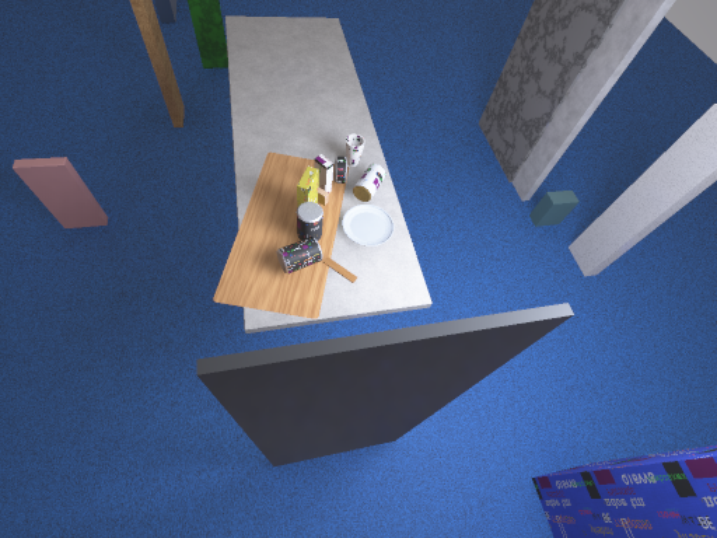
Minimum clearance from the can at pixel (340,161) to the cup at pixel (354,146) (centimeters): 2.4
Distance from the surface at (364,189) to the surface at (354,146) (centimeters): 20.2
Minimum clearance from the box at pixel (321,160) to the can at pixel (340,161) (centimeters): 1.9
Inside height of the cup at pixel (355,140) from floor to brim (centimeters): 9.4
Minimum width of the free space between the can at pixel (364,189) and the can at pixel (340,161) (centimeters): 3.6
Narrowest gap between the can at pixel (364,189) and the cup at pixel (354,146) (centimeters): 4.6
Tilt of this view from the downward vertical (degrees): 32
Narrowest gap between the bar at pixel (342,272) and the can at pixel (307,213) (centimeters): 6.0
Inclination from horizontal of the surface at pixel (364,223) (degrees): 0
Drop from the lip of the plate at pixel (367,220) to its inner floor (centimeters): 1.0
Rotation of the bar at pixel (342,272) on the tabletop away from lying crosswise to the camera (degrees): 36
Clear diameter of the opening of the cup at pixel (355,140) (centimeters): 5.5
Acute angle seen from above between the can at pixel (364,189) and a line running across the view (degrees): 65
